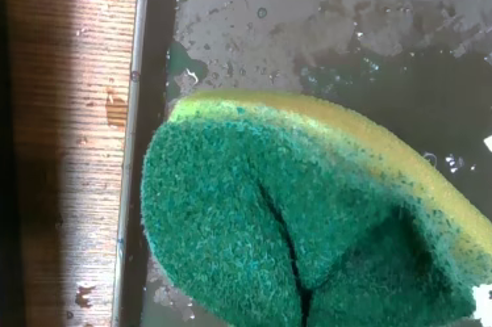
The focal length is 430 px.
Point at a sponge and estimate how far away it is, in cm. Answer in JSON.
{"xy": [300, 240], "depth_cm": 7.7}
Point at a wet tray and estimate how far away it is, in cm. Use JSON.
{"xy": [393, 45], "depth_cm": 19.2}
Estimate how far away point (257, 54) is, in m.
0.187
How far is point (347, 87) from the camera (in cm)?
19.7
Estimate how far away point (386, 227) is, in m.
0.076
